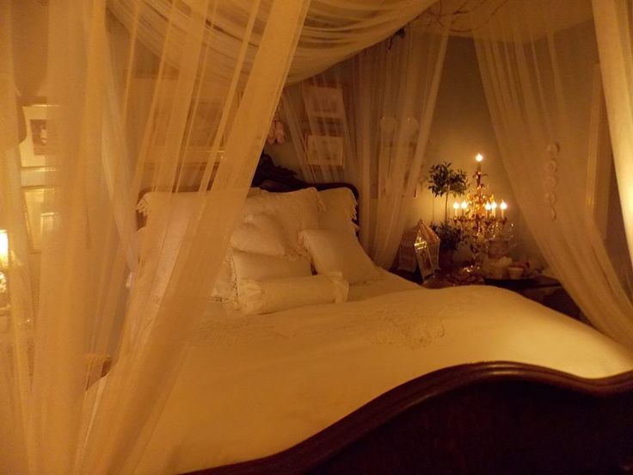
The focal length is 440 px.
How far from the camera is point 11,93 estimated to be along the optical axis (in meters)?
0.89

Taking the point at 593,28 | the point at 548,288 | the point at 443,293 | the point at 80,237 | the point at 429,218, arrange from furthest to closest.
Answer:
1. the point at 429,218
2. the point at 548,288
3. the point at 443,293
4. the point at 593,28
5. the point at 80,237

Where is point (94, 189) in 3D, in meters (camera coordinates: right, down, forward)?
(-0.45, -0.10, 0.89)

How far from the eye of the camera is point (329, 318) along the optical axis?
6.10ft

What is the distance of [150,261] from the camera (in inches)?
36.6

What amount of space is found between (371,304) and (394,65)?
168 centimetres

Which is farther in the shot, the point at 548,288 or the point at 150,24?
the point at 548,288

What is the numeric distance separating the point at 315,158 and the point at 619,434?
224cm

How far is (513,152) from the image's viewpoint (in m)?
1.95

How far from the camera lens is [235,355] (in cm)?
150

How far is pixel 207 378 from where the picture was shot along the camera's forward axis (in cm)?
134

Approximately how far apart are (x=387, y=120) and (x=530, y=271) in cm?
143

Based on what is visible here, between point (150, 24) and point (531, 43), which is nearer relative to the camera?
point (150, 24)

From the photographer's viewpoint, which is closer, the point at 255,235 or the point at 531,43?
the point at 531,43

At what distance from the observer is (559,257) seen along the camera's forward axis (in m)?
1.76

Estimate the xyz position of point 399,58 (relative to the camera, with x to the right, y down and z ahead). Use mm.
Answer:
(537, -1154, 2854)

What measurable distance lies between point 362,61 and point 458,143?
3.93 feet

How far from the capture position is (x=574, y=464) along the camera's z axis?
1.47m

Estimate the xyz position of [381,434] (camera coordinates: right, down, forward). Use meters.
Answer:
(0.18, 0.54, 1.21)

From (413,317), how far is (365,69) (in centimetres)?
185

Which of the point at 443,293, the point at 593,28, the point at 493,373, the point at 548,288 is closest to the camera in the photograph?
the point at 493,373

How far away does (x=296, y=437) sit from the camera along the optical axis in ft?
3.76

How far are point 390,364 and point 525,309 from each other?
2.69 feet
